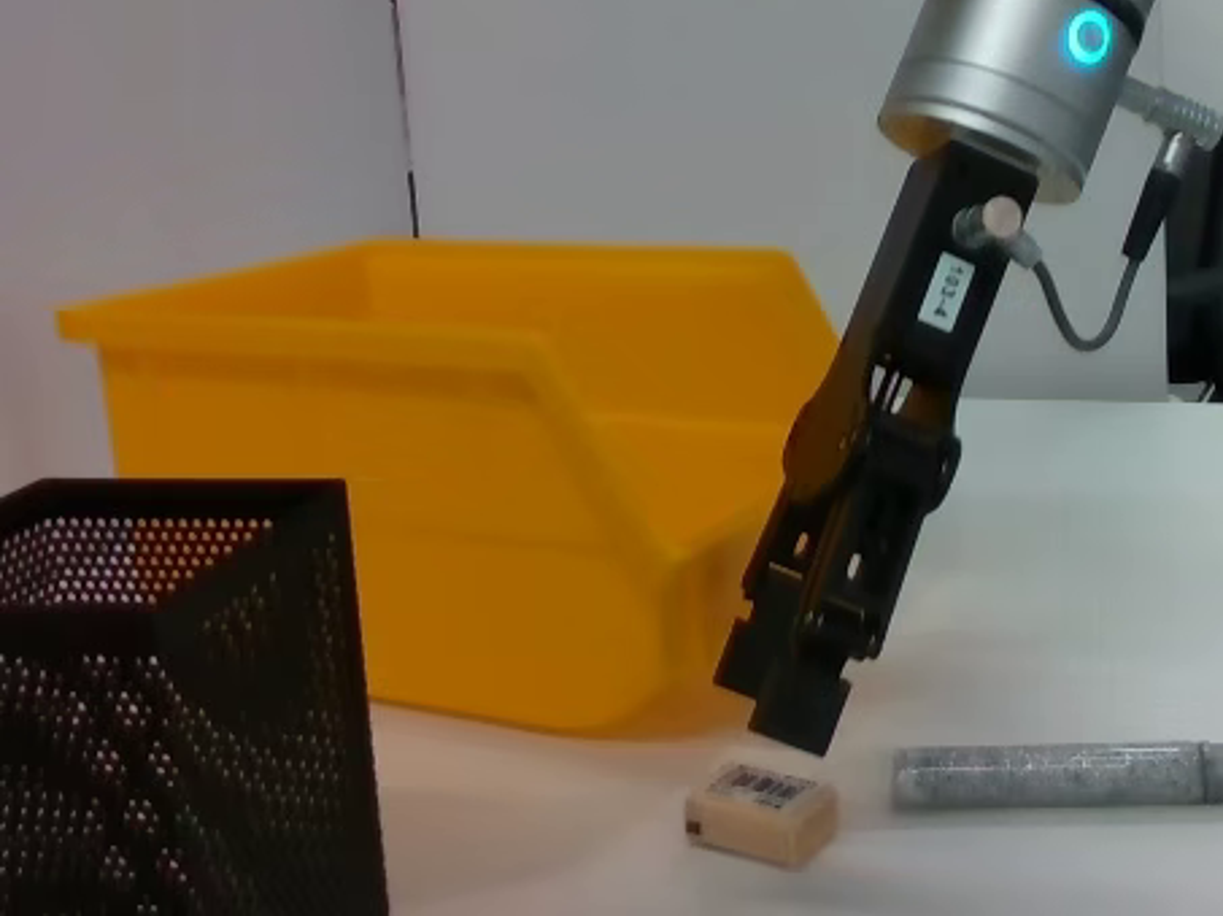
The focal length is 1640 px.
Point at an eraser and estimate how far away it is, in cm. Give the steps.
Location: (757, 809)
Opposite edges: (690, 797), (834, 833)
Size in pixels = √((834 - 690)² + (833 - 797)²) = 148 px
Actual size ≈ 3.7 cm
Depth = focal length · actual size / size in pixels = 1640 · 3.7 / 148 = 41.0 cm
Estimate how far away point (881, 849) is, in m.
0.400
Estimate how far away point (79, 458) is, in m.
0.646
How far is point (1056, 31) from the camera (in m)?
0.378
